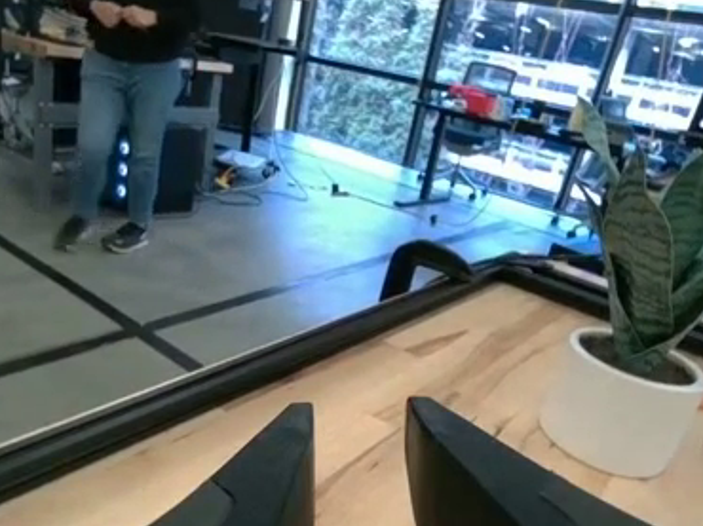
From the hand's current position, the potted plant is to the right.
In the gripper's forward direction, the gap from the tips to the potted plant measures 28.1 cm.
